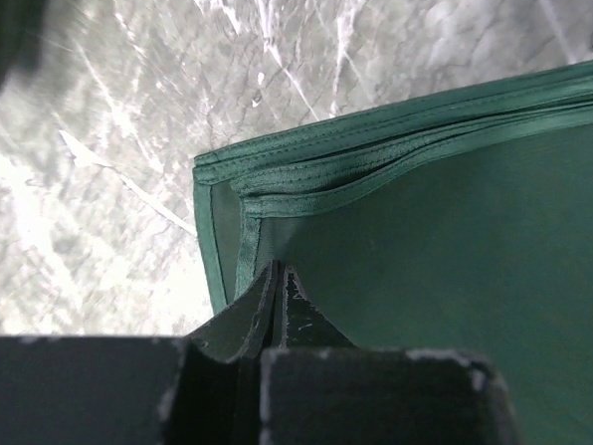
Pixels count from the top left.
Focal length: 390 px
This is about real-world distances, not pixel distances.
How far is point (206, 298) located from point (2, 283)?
11.5 cm
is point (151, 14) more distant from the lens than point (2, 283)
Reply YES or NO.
NO
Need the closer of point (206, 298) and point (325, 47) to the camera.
point (325, 47)
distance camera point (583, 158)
16.8 cm
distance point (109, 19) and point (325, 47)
10.1 cm
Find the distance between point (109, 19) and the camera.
17.9 cm
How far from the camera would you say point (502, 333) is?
18.3 cm
